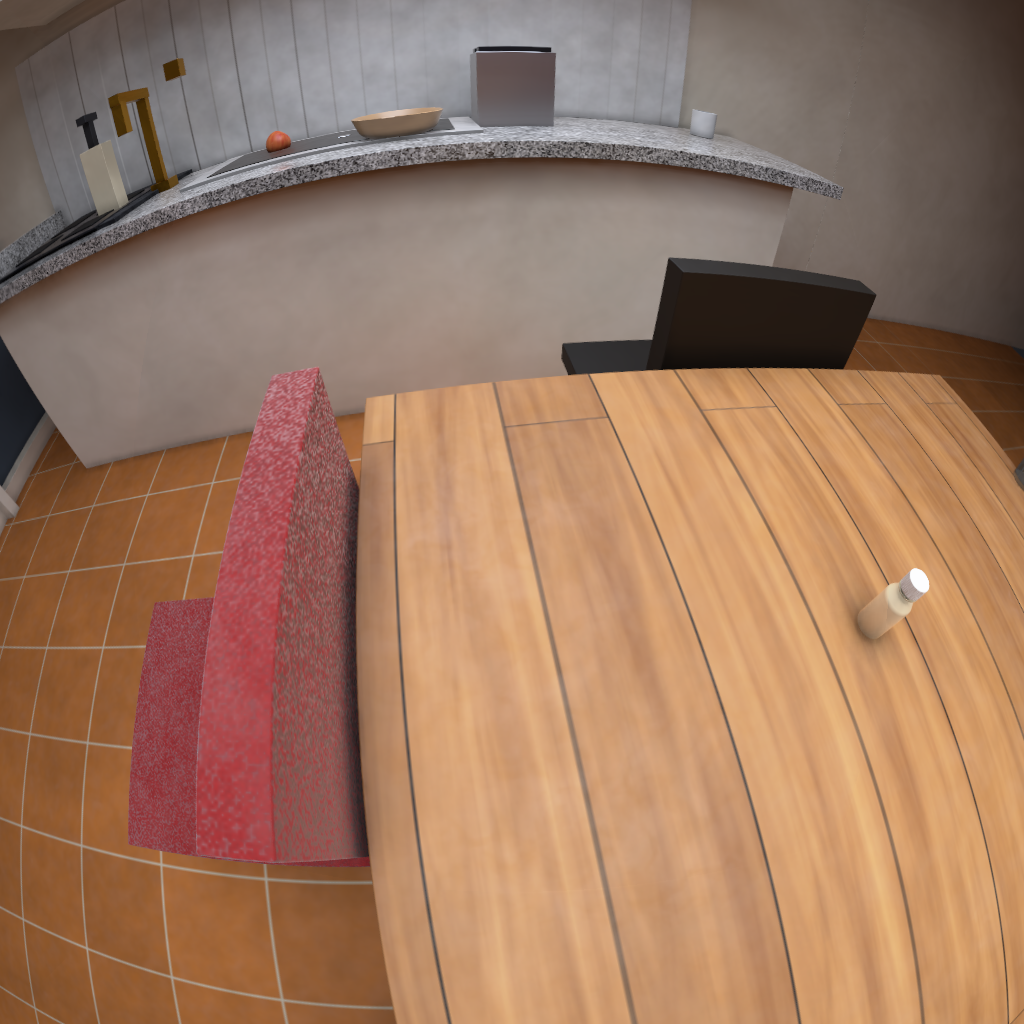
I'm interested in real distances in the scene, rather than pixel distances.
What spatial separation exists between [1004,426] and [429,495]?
351.1cm

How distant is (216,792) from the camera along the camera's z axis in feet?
0.635

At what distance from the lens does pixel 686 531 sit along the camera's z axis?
0.472m

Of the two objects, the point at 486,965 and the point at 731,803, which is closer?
the point at 486,965

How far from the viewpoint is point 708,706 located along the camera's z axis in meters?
0.361

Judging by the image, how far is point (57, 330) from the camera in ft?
3.610

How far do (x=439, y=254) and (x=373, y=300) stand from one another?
0.258 m

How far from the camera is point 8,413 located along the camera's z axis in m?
1.469

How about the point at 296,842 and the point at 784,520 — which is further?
the point at 784,520

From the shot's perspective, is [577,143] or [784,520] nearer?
[784,520]

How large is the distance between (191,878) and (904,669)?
4.746ft

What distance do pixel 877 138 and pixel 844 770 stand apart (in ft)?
9.887

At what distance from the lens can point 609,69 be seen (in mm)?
1319

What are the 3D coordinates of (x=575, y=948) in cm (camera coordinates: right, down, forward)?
(4.5, 31.2, 24.4)

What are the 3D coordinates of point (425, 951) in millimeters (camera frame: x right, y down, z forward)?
(-62, 315, 242)

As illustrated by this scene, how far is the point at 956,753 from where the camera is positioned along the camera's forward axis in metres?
0.297

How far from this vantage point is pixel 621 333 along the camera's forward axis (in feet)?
5.406

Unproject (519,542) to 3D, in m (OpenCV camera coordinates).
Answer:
(0.007, 0.029, 0.465)

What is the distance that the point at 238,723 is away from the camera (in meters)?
0.219

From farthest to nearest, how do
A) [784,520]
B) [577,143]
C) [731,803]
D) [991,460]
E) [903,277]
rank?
1. [903,277]
2. [577,143]
3. [991,460]
4. [784,520]
5. [731,803]

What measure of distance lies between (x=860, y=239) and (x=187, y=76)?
3.451 metres

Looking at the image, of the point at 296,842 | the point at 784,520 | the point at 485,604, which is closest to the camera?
the point at 296,842

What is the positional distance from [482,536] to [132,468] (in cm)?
193.6
